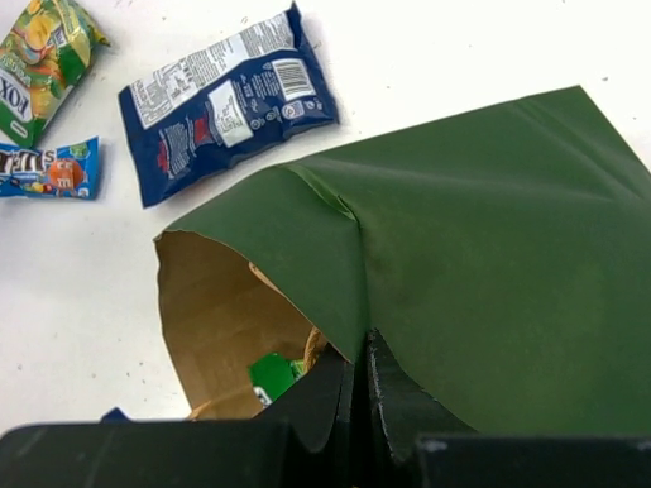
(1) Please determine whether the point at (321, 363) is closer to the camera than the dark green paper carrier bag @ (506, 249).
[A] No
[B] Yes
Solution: [B]
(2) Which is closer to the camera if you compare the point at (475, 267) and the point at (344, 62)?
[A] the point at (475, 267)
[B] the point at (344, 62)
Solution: [A]
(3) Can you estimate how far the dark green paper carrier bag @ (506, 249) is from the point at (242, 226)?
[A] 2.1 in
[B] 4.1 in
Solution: [B]
